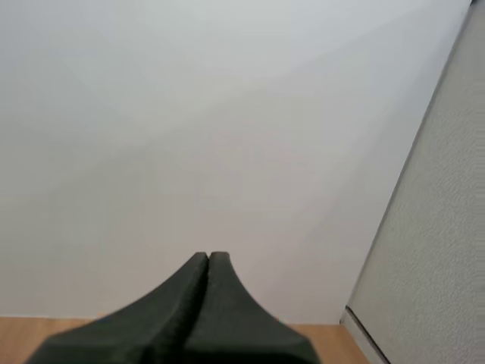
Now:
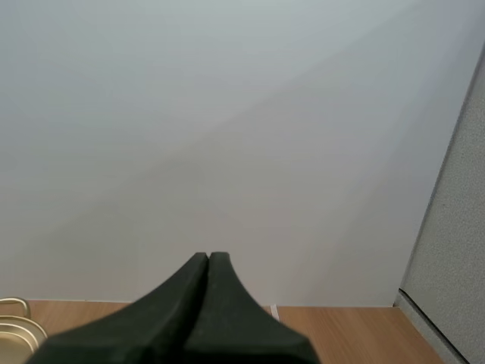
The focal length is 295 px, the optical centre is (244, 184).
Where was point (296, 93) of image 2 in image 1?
[259, 103]
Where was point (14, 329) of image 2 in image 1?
out of view
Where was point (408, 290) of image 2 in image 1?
[354, 308]
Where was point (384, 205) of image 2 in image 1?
[338, 224]
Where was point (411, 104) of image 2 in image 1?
[371, 126]
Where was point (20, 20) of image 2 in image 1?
out of view
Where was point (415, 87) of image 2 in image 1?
[376, 110]
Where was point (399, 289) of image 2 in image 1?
[346, 306]
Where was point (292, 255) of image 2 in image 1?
[243, 271]
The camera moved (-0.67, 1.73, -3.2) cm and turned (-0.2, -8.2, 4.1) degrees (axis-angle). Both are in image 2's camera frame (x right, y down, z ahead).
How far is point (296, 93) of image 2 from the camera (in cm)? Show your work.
In image 1: (259, 103)
Lens distortion: small
With the camera's turn undone = (259, 103) rotated by (0.2, 8.2, -4.1) degrees = (296, 98)
Shift in y = 98 − 93 = 5 px, too small to triangulate
Estimated depth ≈ 44.9 cm
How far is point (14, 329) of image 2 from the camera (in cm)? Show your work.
In image 1: out of view, so can't triangulate
Estimated depth ≈ 37.9 cm
